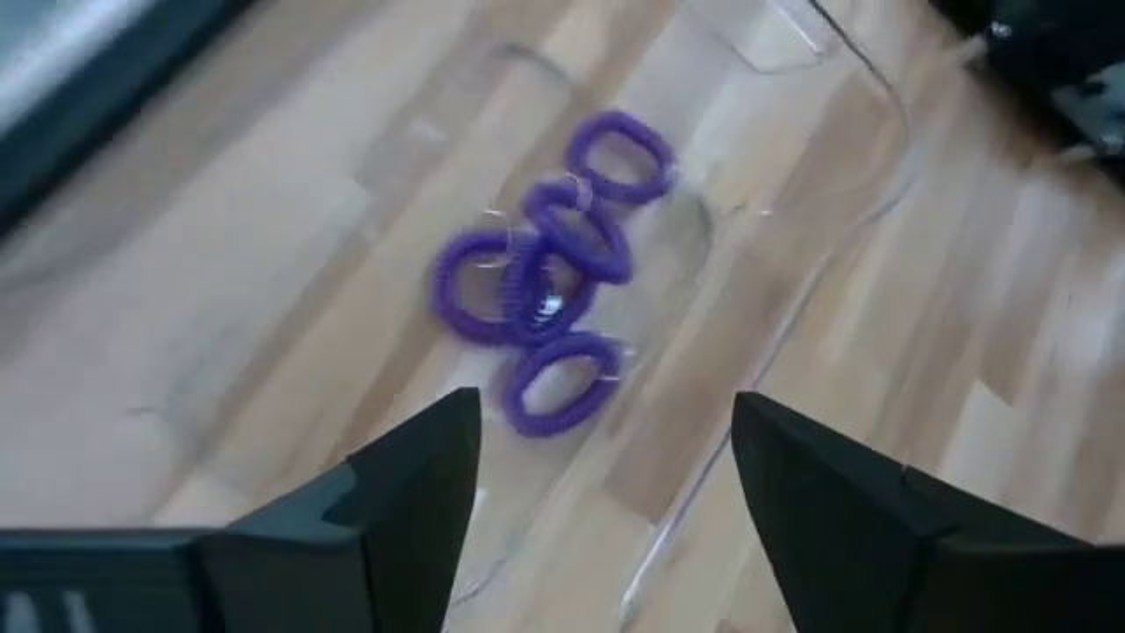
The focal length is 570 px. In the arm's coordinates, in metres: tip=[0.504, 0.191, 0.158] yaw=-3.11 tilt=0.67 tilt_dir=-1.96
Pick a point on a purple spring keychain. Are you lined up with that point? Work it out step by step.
Purple spring keychain: pixel (537, 424)
Going straight down, the gripper lands at: (487, 448)
Offset right in the picture ≈ 0.020 m
Offset up in the picture ≈ 0.010 m
Picture right, in the arm's axes = (cos(yaw), sin(yaw)) = (cos(-3.11), sin(-3.11)) = (-1.000, -0.032)
Picture up, in the arm's axes = (-sin(yaw), cos(yaw)) = (0.032, -1.000)
Move = offset right * picture right + offset up * picture up = 0.020 * (-1.000, -0.032) + 0.010 * (0.032, -1.000) = (-0.020, -0.011) m
Goal = tip + move = (0.504, 0.191) + (-0.020, -0.011) = (0.484, 0.180) m
Length of the move = sqrt((-0.020)^2 + (-0.011)^2) = 0.023 m
Lined up (within 0.02 m)? 0.023 >= 0.02, so no
